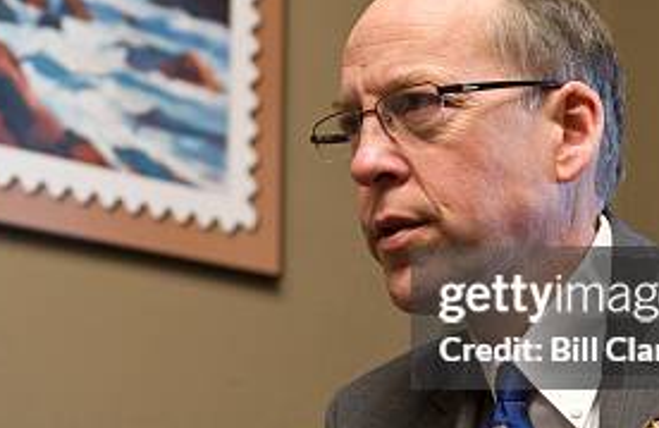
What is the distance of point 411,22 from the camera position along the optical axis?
195cm

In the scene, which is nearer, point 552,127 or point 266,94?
point 552,127

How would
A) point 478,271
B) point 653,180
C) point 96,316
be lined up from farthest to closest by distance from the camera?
point 653,180
point 96,316
point 478,271

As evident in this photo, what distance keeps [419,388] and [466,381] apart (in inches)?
3.4

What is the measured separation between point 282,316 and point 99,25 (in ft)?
1.90

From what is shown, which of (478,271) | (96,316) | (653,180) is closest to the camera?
(478,271)

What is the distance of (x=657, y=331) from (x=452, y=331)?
0.91ft

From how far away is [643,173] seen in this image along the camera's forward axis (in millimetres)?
3392

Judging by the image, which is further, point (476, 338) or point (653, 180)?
point (653, 180)

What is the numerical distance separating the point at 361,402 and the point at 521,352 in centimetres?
27

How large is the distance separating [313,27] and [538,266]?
1.19 m

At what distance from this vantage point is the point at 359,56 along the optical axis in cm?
197

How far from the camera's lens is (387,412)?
2.00m

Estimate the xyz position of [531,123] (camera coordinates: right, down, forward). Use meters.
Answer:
(0.23, -0.10, 1.93)

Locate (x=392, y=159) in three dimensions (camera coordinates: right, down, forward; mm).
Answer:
(70, -61, 1897)

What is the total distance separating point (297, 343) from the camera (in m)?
2.88

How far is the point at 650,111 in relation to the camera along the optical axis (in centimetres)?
339

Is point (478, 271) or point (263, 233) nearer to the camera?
point (478, 271)

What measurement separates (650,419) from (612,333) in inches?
5.7

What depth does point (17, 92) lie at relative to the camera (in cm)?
256

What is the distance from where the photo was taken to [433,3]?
1.96m

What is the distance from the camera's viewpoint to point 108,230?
2630 millimetres

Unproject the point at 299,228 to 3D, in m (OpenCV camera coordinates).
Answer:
(-0.05, 0.02, 2.92)
